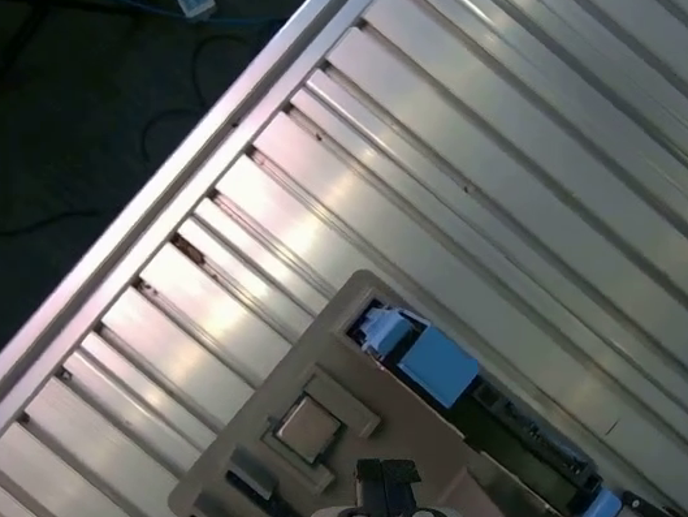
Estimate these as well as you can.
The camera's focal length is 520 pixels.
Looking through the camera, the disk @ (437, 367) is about 19.5 cm away.
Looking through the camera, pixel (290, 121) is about 36.5 cm away.
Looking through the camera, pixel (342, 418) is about 33.3 cm away.
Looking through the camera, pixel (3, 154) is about 122.0 cm away.
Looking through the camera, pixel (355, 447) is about 33.8 cm away.
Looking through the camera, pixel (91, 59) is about 123.8 cm away.
